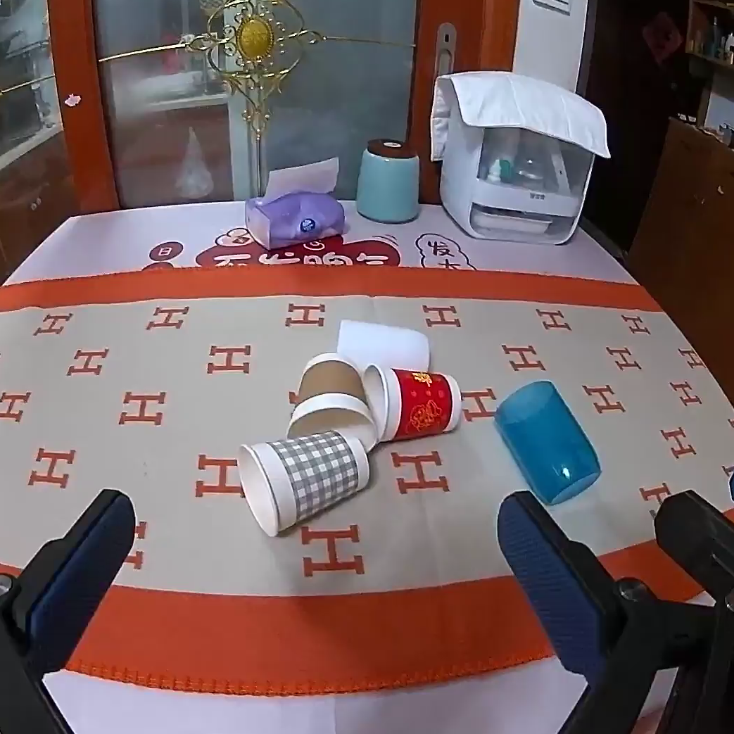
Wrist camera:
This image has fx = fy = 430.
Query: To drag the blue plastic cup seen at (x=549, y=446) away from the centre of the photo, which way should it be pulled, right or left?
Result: Right
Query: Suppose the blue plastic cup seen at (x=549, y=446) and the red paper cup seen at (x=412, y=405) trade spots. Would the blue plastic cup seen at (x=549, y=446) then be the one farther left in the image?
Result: Yes
